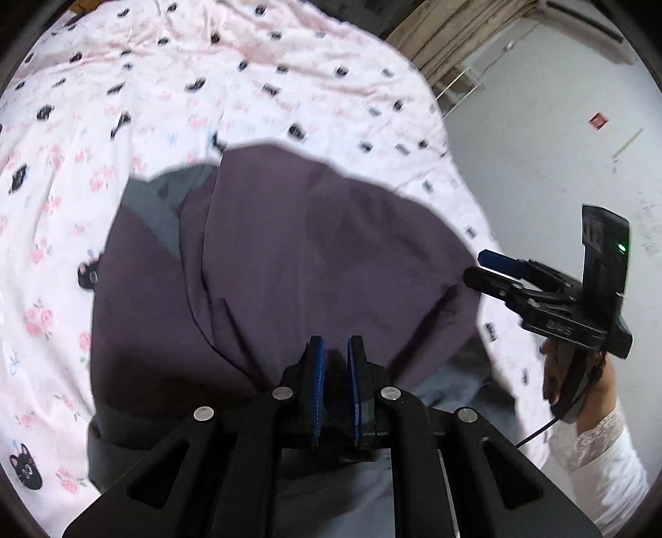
Operator: Please report the distance between the lens and the pink bedspread at column 248, row 83. Tell me briefly.
Robot: Looks like 289 mm.
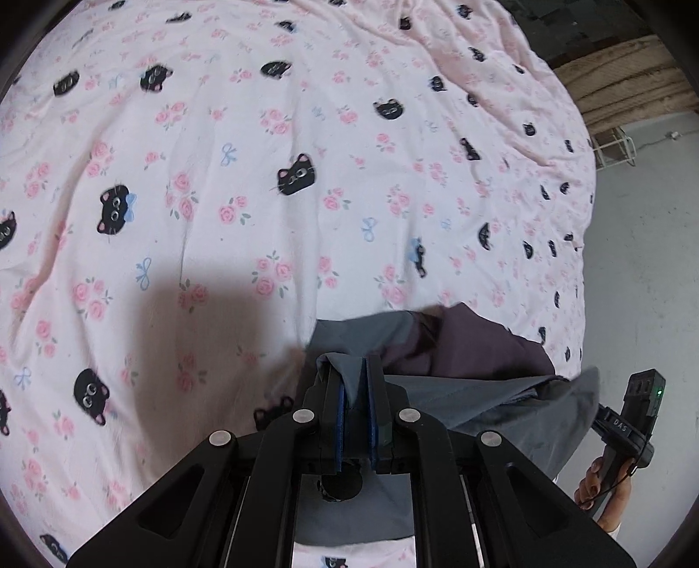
Operator: Please report the distance between the lens and the grey garment at column 494, row 402. Tell me briefly.
Robot: Looks like 130 mm.
